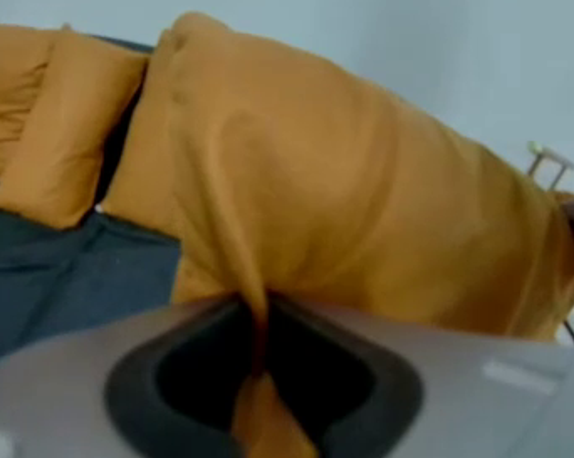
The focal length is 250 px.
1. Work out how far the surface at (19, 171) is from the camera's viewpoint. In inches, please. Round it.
11 inches
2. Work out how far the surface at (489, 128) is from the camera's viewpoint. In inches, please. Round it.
22 inches
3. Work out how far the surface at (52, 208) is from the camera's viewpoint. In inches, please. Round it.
12 inches
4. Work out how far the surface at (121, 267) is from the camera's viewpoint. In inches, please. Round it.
14 inches
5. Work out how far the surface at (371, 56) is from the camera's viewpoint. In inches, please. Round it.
17 inches
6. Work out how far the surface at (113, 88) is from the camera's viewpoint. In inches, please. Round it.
13 inches
